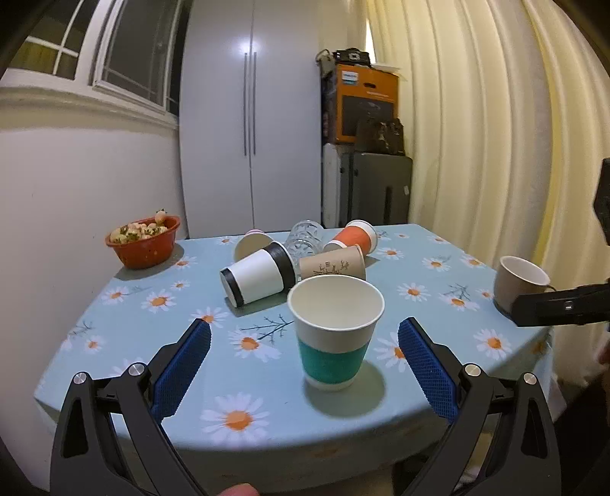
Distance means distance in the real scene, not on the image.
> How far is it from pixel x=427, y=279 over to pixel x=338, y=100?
128.0 cm.
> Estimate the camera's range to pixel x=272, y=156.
152.6 cm.
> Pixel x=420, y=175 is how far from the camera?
117.5 cm.
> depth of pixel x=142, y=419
4.1 cm.
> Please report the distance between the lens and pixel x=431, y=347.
8.1 cm.
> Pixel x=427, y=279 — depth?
37.5 cm.
